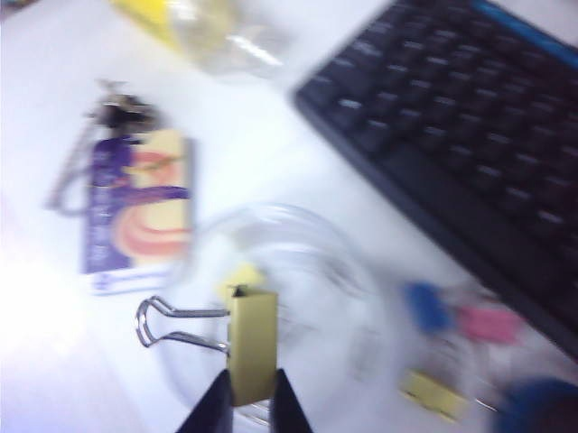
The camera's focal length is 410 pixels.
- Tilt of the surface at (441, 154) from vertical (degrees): 84°
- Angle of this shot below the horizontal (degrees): 65°
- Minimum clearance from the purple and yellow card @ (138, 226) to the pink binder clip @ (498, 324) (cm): 16.2 centimeters
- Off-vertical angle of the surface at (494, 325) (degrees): 73°
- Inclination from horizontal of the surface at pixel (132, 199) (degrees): 3°
